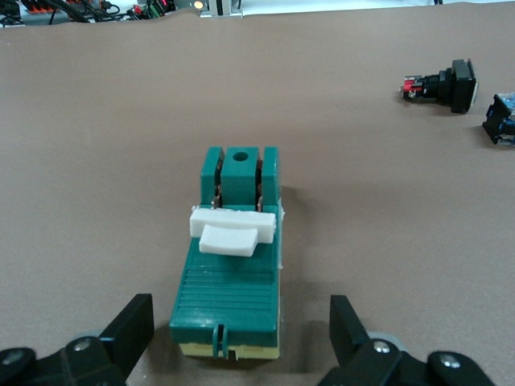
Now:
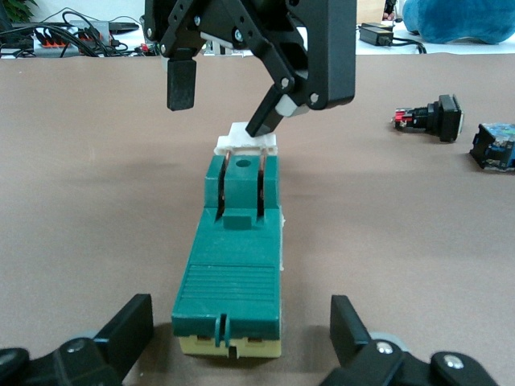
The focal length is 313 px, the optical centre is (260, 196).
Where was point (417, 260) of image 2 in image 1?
[420, 251]
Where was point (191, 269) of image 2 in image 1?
[187, 275]
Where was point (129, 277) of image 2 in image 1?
[129, 275]
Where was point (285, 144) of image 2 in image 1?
[284, 122]
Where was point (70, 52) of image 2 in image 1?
[59, 18]
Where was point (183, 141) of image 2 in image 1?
[180, 121]
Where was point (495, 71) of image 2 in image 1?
out of view
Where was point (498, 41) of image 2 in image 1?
out of view
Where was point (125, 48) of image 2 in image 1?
[117, 11]
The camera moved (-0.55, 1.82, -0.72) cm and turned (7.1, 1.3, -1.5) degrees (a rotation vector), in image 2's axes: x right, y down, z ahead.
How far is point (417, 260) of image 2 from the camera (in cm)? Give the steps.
Match in image 1: (420, 251)
Lens distortion: small
Without the rotation = (420, 251) rotated by (-7.1, -1.3, 1.5) degrees = (414, 295)
Parallax in y = 295 - 260 = 35 px
Pixels from centre = 295 - 196 = 99 px
Depth = (focal length · move down - pixels from centre · move ahead) / parallax = (313 · 1.82 - 99 · (-0.72)) / 35 = (569.66 - (-71.28)) / 35 = 640.94 / 35 = 18.3 cm
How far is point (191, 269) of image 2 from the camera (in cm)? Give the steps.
Match in image 1: (187, 275)
Lens distortion: small
Without the rotation = (187, 275) rotated by (-7.1, -1.3, 1.5) degrees = (174, 316)
Parallax in y = 316 - 269 = 47 px
Pixels from centre = 316 - 196 = 120 px
Depth = (focal length · move down - pixels from centre · move ahead) / parallax = (313 · 1.82 - 120 · (-0.72)) / 47 = (569.66 - (-86.4)) / 47 = 656.06 / 47 = 14.0 cm
